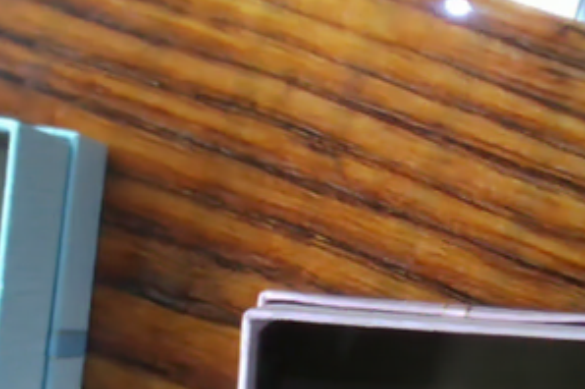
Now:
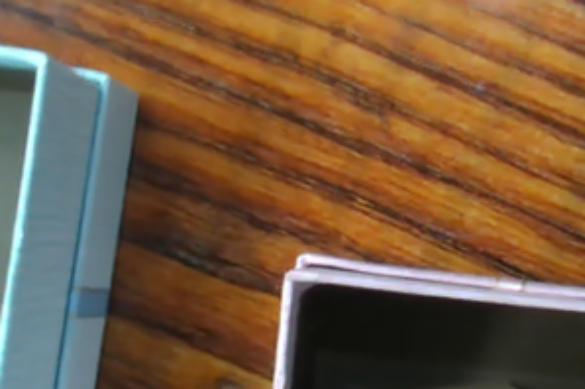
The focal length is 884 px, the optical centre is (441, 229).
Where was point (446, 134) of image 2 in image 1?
[395, 172]
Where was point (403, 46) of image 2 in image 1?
[352, 91]
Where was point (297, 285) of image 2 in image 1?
[254, 323]
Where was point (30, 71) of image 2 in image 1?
[3, 134]
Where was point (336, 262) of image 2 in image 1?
[296, 297]
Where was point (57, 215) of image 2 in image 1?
[33, 266]
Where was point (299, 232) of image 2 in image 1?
[262, 269]
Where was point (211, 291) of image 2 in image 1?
[181, 327]
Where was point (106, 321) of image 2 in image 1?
[85, 360]
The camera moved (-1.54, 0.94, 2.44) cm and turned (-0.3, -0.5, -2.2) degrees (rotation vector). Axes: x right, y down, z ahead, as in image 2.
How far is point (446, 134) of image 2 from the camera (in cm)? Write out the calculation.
In image 1: (395, 172)
Lens distortion: small
Without the rotation = (395, 172) rotated by (0.3, 0.5, 2.2) degrees = (405, 166)
Parallax in x = 405 - 446 = -41 px
Pixels from centre = 405 - 441 = -36 px
Depth = (focal length * move right - pixels from centre * move ahead) / parallax = (884 * (-1.54) - (-36) * 2.44) / (-41) = (-1361.36 - (-87.84)) / (-41) = -1273.52 / (-41) = 31.1 cm
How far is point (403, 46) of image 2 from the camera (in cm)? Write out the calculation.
In image 1: (352, 91)
Lens distortion: small
Without the rotation = (352, 91) rotated by (0.3, 0.5, 2.2) degrees = (365, 83)
Parallax in x = 365 - 403 = -38 px
Pixels from centre = 365 - 441 = -76 px
Depth = (focal length * move right - pixels from centre * move ahead) / parallax = (884 * (-1.54) - (-76) * 2.44) / (-38) = (-1361.36 - (-185.44)) / (-38) = -1175.92 / (-38) = 30.9 cm
